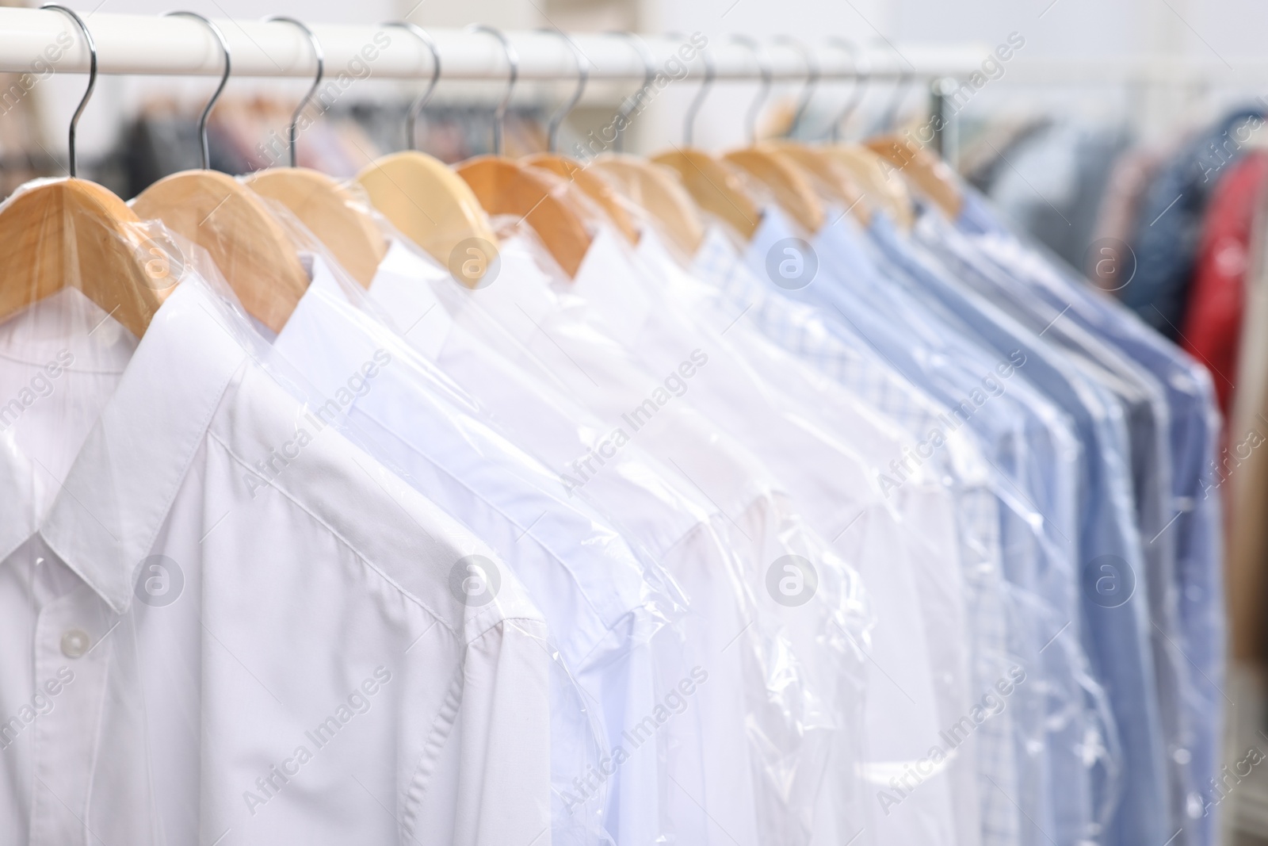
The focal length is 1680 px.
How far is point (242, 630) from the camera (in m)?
0.642
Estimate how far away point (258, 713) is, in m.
0.643
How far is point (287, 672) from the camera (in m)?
0.642
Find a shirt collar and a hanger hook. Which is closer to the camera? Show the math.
Shirt collar: at (145, 443), depth ≈ 65.1 cm
Hanger hook: at (219, 88), depth ≈ 74.1 cm
Depths: 65.1 < 74.1
Closer to the camera: shirt collar
